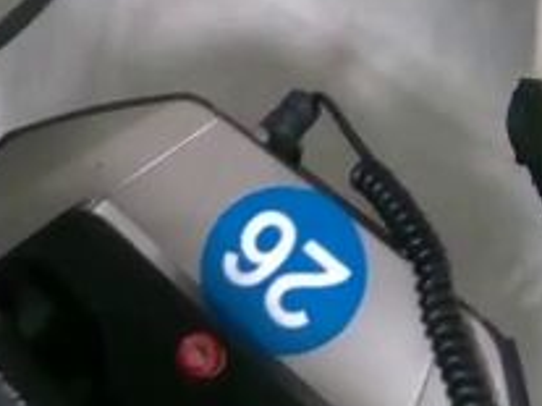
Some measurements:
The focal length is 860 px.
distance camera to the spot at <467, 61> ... 73.8cm
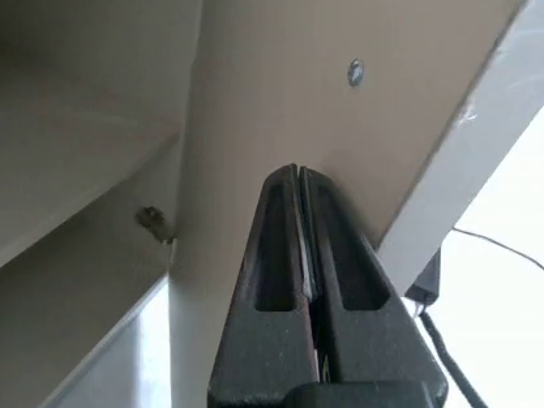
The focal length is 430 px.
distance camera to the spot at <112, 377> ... 66.7cm
